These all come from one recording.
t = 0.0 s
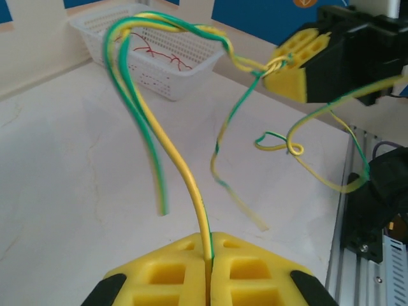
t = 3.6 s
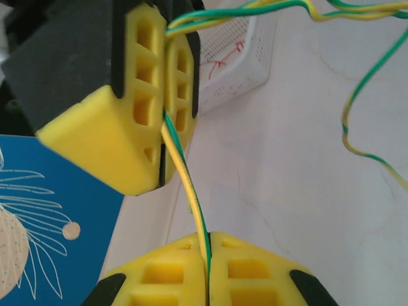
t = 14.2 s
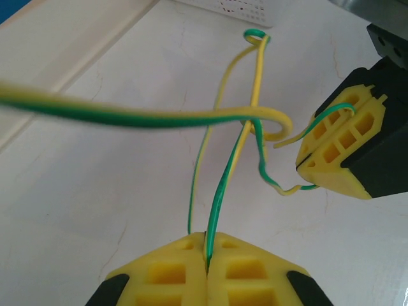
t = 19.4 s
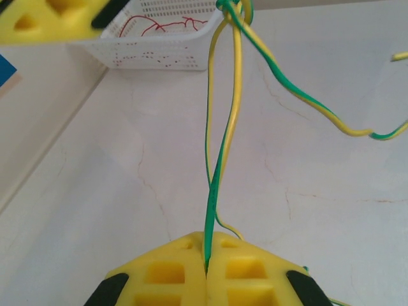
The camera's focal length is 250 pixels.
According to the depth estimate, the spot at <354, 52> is 43.3 centimeters from the camera.
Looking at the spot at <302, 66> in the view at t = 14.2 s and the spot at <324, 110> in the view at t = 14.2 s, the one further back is the spot at <302, 66> in the view at t = 14.2 s.
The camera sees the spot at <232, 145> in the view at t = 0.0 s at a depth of 55.9 centimeters.
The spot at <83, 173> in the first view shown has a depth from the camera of 43.7 centimeters.
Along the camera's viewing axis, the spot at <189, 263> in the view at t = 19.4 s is 7.0 centimeters out.
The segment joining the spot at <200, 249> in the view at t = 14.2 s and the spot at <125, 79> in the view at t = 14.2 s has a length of 44.0 centimeters.
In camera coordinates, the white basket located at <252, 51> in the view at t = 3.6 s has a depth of 46.4 centimeters.
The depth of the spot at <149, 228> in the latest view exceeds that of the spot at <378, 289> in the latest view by 10.6 centimeters.
